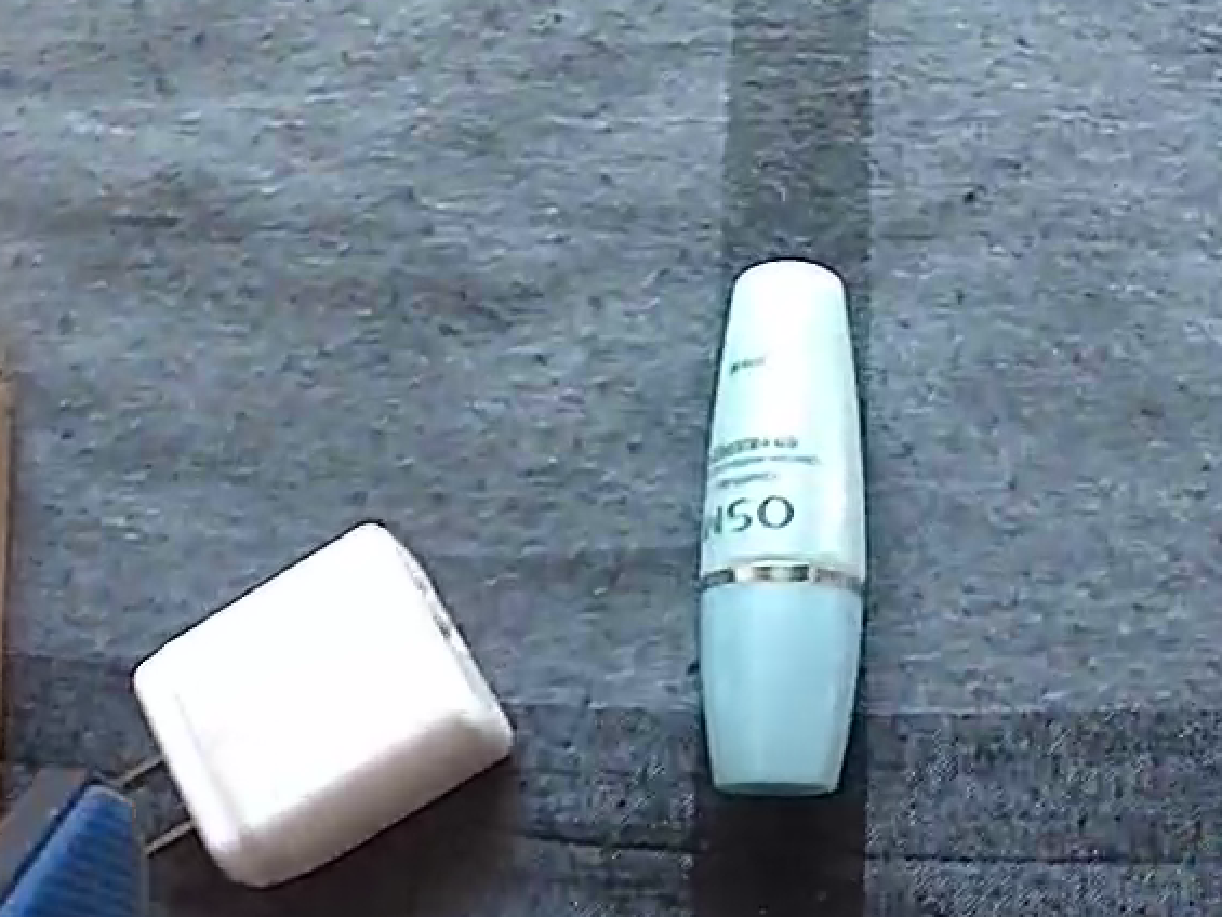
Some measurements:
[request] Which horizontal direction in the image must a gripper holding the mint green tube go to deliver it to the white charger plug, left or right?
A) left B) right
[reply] A
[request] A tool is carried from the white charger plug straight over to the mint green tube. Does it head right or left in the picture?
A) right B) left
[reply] A
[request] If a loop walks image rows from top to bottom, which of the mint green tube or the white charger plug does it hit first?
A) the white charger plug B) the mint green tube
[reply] B
